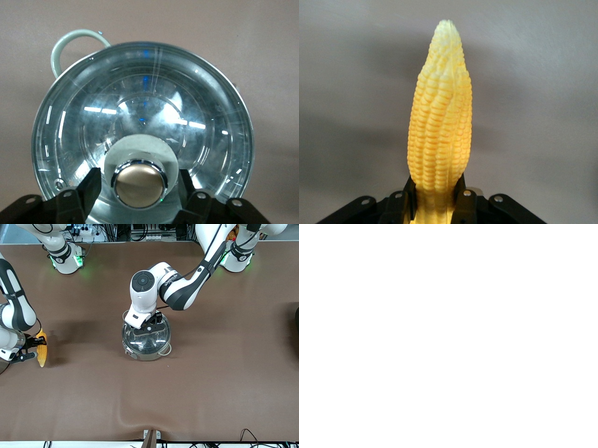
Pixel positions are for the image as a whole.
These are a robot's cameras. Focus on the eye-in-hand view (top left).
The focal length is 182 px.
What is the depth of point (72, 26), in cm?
30.3
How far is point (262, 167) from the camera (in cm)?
34.1
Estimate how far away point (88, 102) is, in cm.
23.0
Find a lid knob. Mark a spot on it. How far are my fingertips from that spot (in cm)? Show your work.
Where the fingertips would meet: pixel (139, 182), depth: about 16.4 cm
Lid knob: pixel (139, 183), depth: about 14.0 cm
Ahead = object depth - fingertip depth = 14.0 - 16.4 = -2.4 cm
Right of the fingertips: about 0.1 cm
Down from the fingertips: about -0.8 cm
Straight-line distance = sqrt(ahead^2 + right^2 + down^2) = sqrt((-2.4)^2 + 0.1^2 + (-0.8)^2) = 2.5 cm
